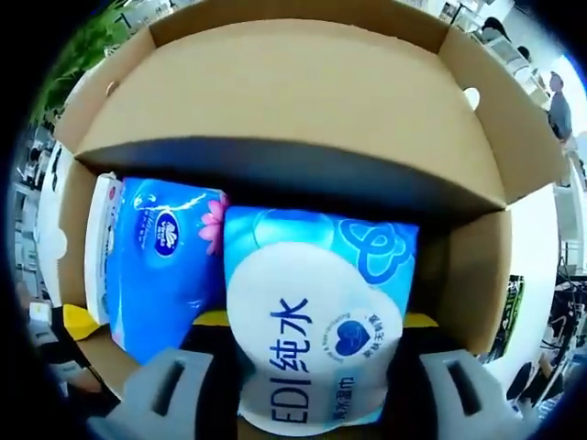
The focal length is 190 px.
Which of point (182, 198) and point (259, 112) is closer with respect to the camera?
point (259, 112)

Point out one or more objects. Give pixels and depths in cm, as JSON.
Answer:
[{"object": "light-blue wipes pack", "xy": [316, 312], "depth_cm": 7.2}, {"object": "dark blue tissue pack", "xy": [165, 266], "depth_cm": 8.0}]

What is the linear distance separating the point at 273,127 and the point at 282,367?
3.82 inches

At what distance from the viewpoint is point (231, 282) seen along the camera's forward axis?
7.2 centimetres

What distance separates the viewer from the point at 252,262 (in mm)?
72

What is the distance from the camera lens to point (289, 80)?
66mm

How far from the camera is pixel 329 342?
2.76 inches

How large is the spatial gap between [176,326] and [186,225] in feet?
0.199

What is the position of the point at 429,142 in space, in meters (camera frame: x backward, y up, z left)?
(-0.062, 0.033, -0.049)

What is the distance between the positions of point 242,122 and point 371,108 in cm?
5.0

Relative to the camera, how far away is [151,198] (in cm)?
8.1

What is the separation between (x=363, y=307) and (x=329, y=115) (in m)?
0.075

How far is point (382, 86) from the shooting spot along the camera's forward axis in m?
0.067

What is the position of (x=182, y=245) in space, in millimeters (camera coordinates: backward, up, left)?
(-82, -10, 62)

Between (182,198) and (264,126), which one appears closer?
(264,126)

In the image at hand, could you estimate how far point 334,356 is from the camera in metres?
0.070

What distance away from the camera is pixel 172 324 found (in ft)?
0.265
